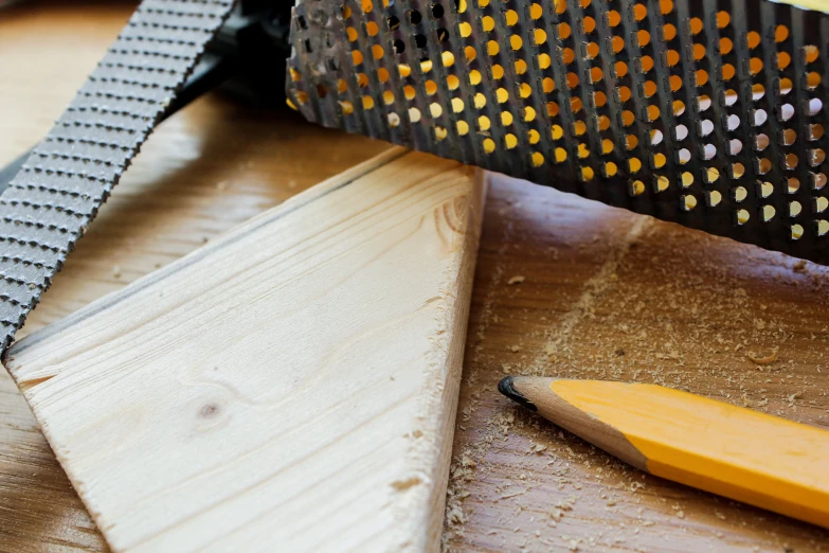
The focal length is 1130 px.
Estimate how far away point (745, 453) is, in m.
0.156
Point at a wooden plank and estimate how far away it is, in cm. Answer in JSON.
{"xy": [274, 374], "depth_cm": 16.9}
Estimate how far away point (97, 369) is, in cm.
17.4
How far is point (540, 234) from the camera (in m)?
0.209
